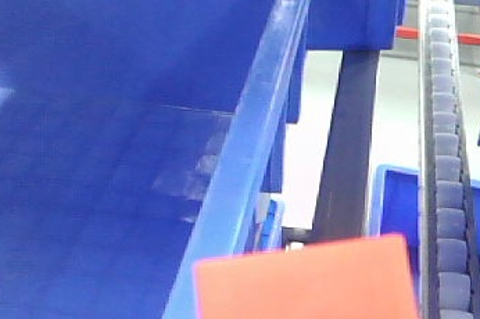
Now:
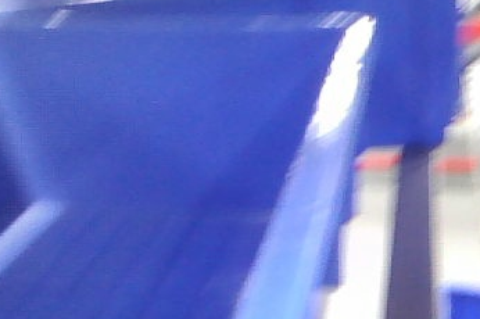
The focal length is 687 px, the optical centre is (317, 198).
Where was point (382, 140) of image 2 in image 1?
[328, 43]
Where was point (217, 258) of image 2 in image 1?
[163, 154]
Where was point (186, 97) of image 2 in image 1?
out of view
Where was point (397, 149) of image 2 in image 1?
[341, 49]
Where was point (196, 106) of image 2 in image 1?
[144, 0]
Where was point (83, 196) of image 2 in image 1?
[30, 79]
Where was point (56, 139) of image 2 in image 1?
[0, 21]
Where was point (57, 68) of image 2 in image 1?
out of view
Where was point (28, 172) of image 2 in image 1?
out of view
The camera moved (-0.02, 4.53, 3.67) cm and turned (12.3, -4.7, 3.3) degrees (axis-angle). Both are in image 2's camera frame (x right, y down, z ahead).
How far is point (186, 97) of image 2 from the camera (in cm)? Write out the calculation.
Match in image 1: out of view, so can't triangulate
Depth: about 56.4 cm
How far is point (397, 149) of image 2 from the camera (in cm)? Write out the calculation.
Match in image 1: (341, 49)
Lens distortion: small
Without the rotation = (341, 49) rotated by (-12.3, 4.7, -3.3) degrees = (392, 196)
Shift in y = 196 - 149 = 47 px
Pixels from centre = 196 - 198 = -2 px
Depth = (focal length * move down - pixels from centre * move ahead) / shift = (687 * 4.53 - (-2) * 3.67) / 47 = (3112.11 - (-7.34)) / 47 = 3119.45 / 47 = 66.4 cm
